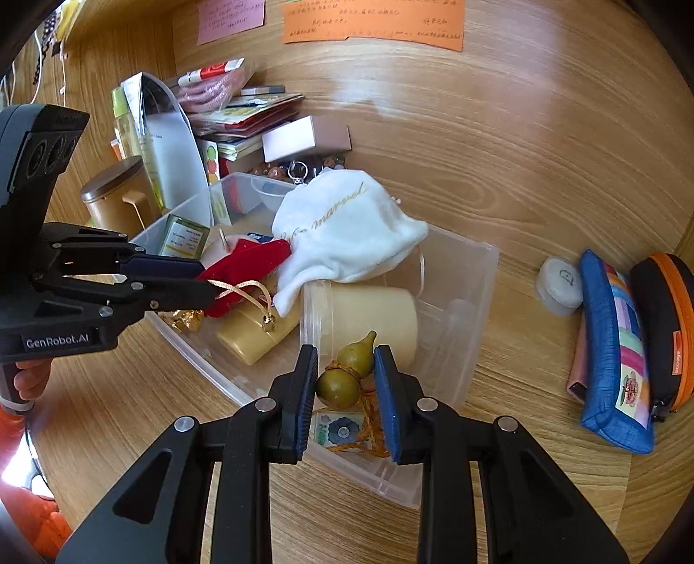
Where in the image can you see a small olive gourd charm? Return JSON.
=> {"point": [343, 378]}
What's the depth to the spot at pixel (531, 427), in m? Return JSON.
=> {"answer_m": 0.142}
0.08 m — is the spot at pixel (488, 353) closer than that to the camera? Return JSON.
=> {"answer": false}
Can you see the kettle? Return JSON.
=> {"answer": false}
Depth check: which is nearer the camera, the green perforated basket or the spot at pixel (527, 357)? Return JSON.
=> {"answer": null}
